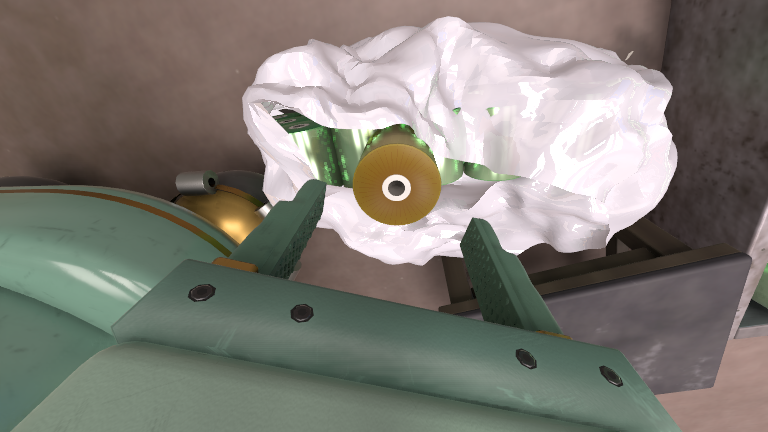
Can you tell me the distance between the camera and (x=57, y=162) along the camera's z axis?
17.26 inches

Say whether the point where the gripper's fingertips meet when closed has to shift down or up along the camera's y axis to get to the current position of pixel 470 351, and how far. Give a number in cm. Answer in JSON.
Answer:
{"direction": "down", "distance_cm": 3.0}

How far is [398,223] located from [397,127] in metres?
0.074

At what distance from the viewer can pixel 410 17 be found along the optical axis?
0.319 metres

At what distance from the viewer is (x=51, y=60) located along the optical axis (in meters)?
0.364

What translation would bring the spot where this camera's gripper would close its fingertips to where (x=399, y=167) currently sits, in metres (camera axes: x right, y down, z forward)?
(0.003, -0.031, 0.023)

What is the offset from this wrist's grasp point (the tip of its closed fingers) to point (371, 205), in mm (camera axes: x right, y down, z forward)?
(-16, -7, 38)

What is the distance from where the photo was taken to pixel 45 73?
1.222 feet

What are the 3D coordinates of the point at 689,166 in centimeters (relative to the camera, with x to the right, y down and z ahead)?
(36.4, -5.9, 32.4)

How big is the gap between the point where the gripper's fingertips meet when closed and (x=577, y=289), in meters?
0.233

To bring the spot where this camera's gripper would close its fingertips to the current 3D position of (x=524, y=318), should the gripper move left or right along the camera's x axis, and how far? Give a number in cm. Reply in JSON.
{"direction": "right", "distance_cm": 4.0}

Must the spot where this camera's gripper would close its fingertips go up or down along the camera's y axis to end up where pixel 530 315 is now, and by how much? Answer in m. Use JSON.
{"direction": "down", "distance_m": 0.034}

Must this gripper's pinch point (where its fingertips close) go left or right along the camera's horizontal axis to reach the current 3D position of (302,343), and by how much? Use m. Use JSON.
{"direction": "left", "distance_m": 0.022}

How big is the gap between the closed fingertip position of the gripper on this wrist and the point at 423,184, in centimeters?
3.9

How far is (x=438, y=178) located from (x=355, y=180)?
0.055 meters

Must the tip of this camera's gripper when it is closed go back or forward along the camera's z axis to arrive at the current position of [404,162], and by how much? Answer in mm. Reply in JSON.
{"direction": "forward", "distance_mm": 21}

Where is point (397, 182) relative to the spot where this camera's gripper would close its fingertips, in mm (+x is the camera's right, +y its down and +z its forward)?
(3, -25, 53)

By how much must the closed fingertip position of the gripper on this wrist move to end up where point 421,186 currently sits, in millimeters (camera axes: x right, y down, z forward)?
(18, -19, 29)

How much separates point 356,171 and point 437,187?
0.055m

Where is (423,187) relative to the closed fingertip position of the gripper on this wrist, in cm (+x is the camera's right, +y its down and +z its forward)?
(1.9, -1.8, 2.9)
